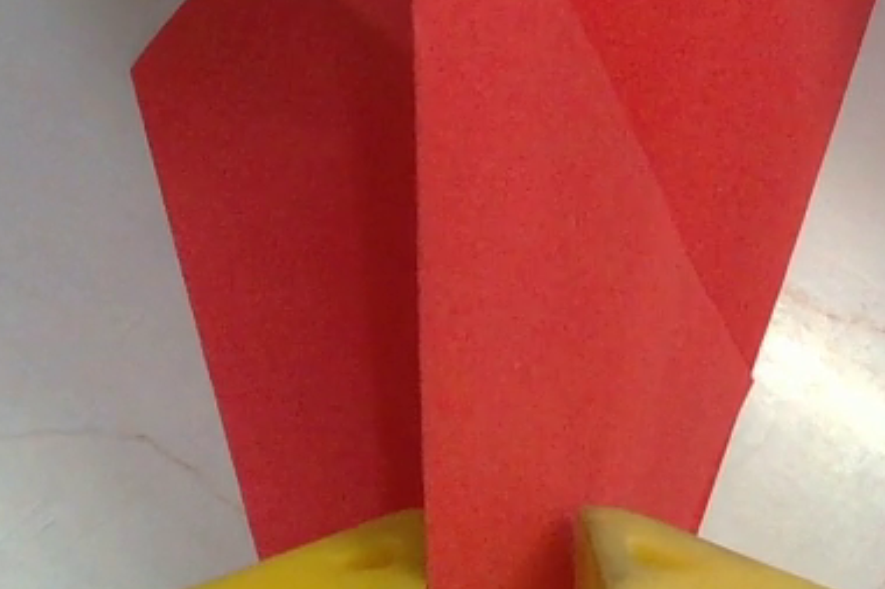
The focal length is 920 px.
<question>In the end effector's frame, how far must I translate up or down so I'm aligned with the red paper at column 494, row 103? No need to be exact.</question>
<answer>5 cm up</answer>
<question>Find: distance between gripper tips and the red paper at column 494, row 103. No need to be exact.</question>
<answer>5 cm</answer>
